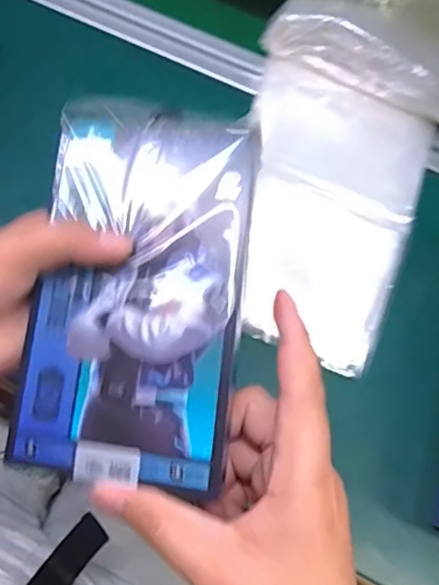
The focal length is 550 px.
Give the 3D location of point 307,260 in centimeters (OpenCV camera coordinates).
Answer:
(5.6, -2.2, 39.1)

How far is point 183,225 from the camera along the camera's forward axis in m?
0.249

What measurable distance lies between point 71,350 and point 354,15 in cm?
34.5

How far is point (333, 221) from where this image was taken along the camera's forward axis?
1.318 ft

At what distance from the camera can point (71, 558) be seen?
1.215 feet

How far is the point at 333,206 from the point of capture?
0.406 meters

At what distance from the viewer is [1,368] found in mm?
253

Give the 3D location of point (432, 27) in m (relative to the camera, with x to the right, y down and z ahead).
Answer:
(0.158, -0.202, 0.452)

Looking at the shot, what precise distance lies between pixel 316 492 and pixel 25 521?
310 millimetres

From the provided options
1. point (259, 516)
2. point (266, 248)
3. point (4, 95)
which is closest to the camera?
point (259, 516)

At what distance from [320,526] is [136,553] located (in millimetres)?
284

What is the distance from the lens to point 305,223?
397 millimetres

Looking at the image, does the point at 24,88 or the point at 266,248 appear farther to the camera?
the point at 24,88

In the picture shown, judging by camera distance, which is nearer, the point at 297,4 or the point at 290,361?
the point at 290,361

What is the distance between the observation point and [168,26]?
1.730 feet

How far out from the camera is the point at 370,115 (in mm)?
446

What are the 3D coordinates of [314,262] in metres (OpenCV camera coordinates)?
(0.061, -0.020, 0.391)

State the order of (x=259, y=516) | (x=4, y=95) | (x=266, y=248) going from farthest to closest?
(x=4, y=95) > (x=266, y=248) > (x=259, y=516)

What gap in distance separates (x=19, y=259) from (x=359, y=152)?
0.288 meters

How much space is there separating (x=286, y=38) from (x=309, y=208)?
5.84 inches

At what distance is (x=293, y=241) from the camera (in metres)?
0.393

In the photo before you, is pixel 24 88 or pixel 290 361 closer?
pixel 290 361

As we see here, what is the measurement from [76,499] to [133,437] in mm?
284
